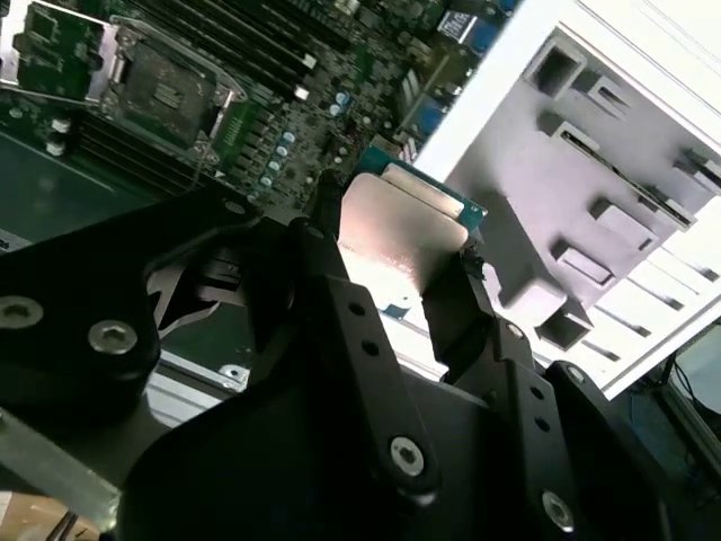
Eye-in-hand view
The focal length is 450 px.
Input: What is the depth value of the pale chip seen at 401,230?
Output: Looks like 14.3 cm.
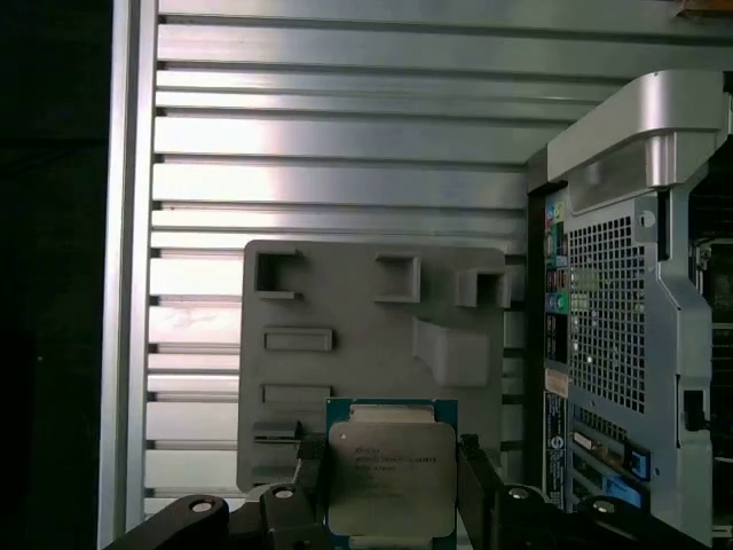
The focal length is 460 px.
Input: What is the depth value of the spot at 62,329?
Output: Looks like 119.5 cm.
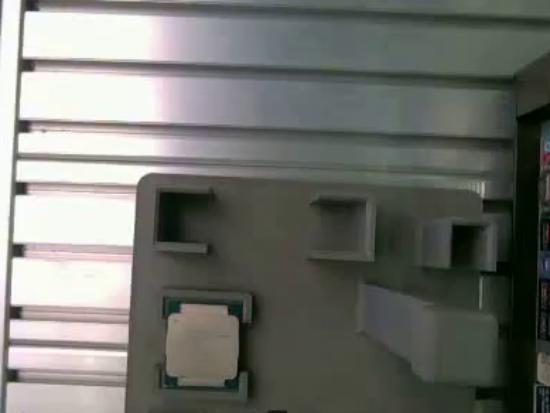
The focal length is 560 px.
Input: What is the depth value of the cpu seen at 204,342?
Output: Looks like 33.0 cm.
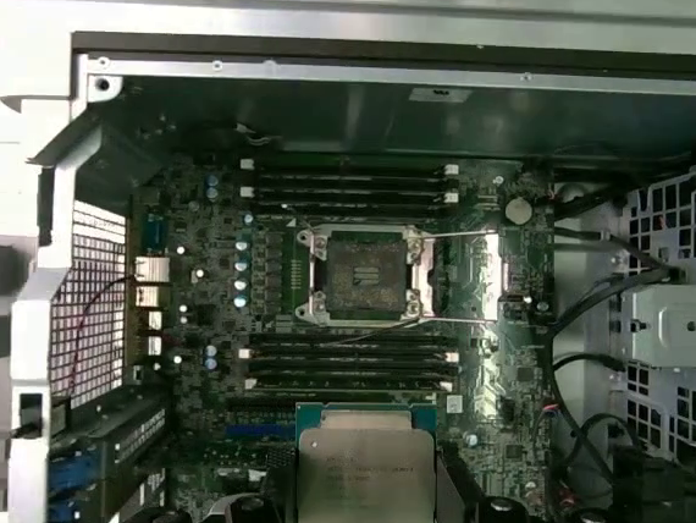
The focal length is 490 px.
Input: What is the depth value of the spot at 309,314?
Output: Looks like 35.7 cm.
